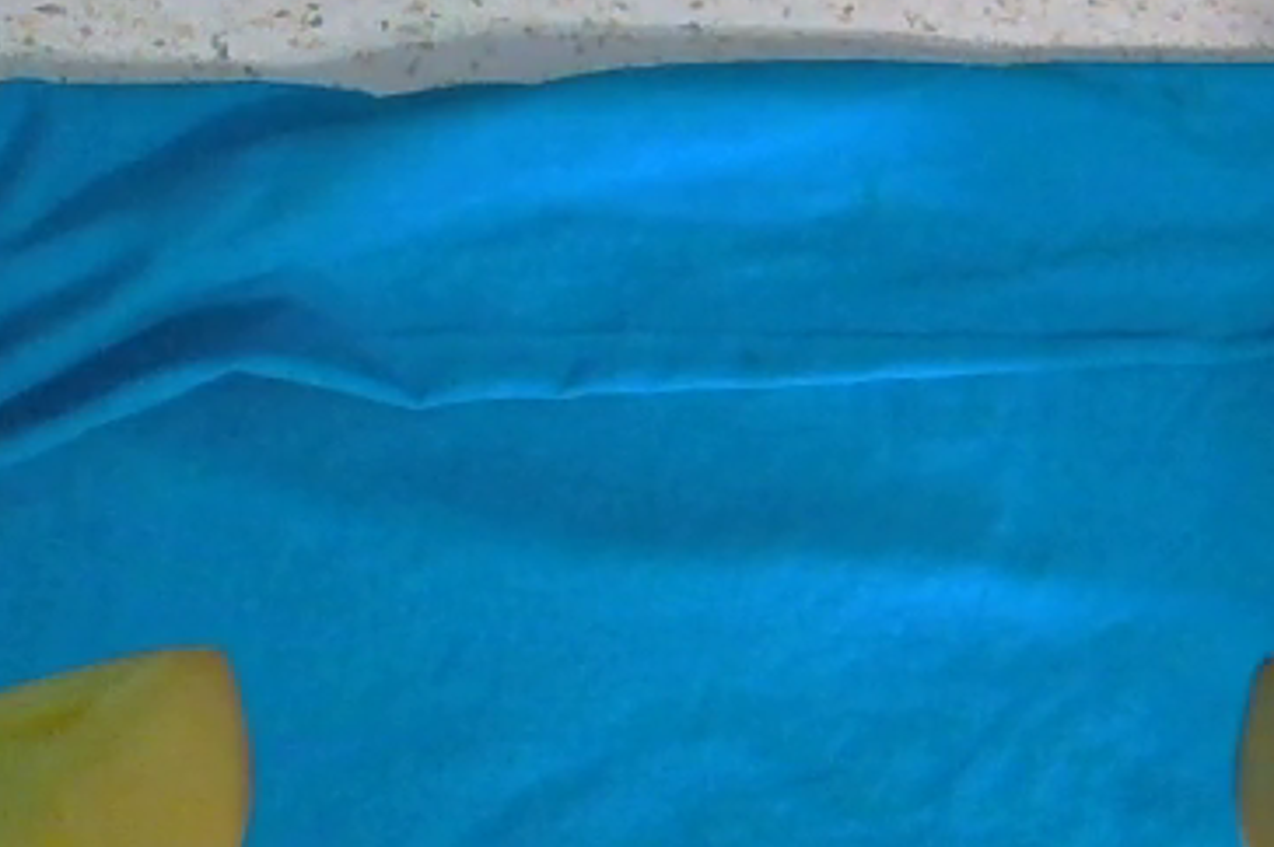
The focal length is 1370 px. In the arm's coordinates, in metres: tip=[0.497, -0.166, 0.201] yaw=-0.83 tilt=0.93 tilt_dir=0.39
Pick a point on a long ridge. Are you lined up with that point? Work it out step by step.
Long ridge: at (754, 372)
Where the gripper would land if it went straight down: (329, 747)
Gap right in the picture ≈ 0.082 m
Gap up in the picture ≈ 0.079 m
Picture right, in the arm's axes = (cos(yaw), sin(yaw)) = (cos(-0.83), sin(-0.83)) = (0.675, -0.738)
Picture up, in the arm's axes = (-sin(yaw), cos(yaw)) = (0.738, 0.675)
Move = gap right × picture right + gap up × picture up = 0.082 × (0.675, -0.738) + 0.079 × (0.738, 0.675) = (0.114, -0.007) m
Target = tip + move = (0.497, -0.166) + (0.114, -0.007) = (0.611, -0.173) m
Distance to move = √(0.114² + (-0.007)²) = 0.114 m
Lined up (within 0.02 m)? 0.114 ≥ 0.02, so no
